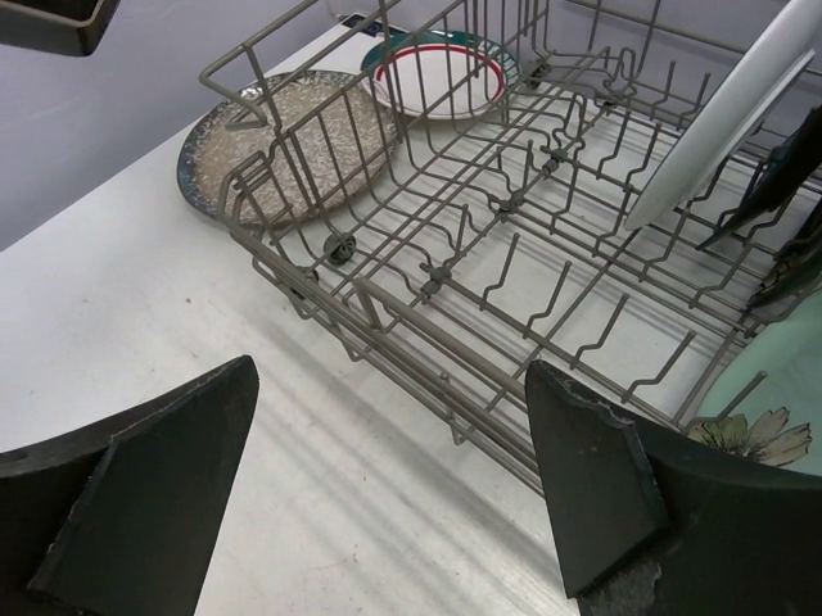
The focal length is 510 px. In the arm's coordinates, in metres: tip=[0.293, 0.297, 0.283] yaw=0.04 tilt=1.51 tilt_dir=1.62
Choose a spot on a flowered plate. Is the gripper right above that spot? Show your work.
Flowered plate: at (768, 430)
Going straight down, the gripper lands at: (449, 547)
Gap right in the image ≈ 0.192 m
Gap up in the image ≈ 0.041 m
Image right, in the arm's axes = (cos(yaw), sin(yaw)) = (cos(0.04), sin(0.04)) = (0.999, 0.040)
Image up, in the arm's axes = (-sin(yaw), cos(yaw)) = (-0.040, 0.999)
Move = gap right * image right + gap up * image up = 0.192 * (0.999, 0.040) + 0.041 * (-0.040, 0.999) = (0.190, 0.049) m
Target = tip + move = (0.293, 0.297) + (0.190, 0.049) = (0.483, 0.346) m
Length of the move = sqrt(0.190^2 + 0.049^2) = 0.196 m
Lined up (within 0.02 m)? 0.196 >= 0.02, so no
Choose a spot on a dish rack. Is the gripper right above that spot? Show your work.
Dish rack: at (483, 257)
Going straight down, the gripper lands at: (449, 547)
Gap right in the image ≈ 0.042 m
Gap up in the image ≈ 0.255 m
Image right, in the arm's axes = (cos(yaw), sin(yaw)) = (cos(0.04), sin(0.04)) = (0.999, 0.040)
Image up, in the arm's axes = (-sin(yaw), cos(yaw)) = (-0.040, 0.999)
Move = gap right * image right + gap up * image up = 0.042 * (0.999, 0.040) + 0.255 * (-0.040, 0.999) = (0.032, 0.256) m
Target = tip + move = (0.293, 0.297) + (0.032, 0.256) = (0.325, 0.553) m
Length of the move = sqrt(0.032^2 + 0.256^2) = 0.258 m
Lined up (within 0.02 m)? 0.258 >= 0.02, so no
